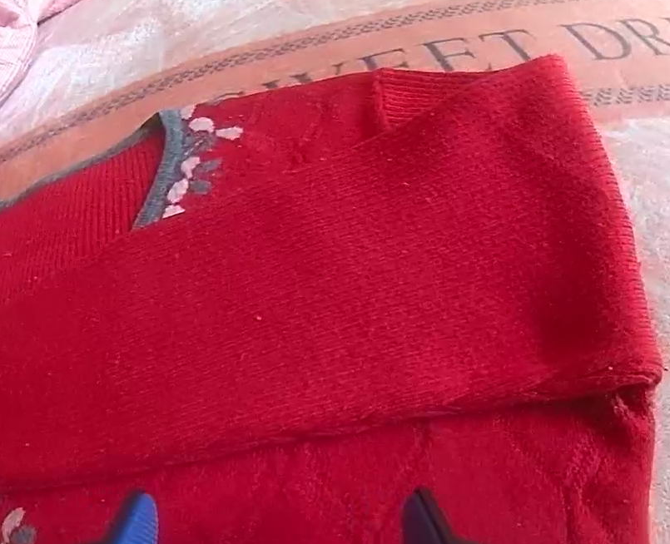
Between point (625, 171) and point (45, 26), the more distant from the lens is point (45, 26).
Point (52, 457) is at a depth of 6.4 in.
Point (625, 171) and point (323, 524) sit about 7.3 in from each other.
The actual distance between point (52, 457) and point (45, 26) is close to 20.1 in.
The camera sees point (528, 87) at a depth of 7.6 in.
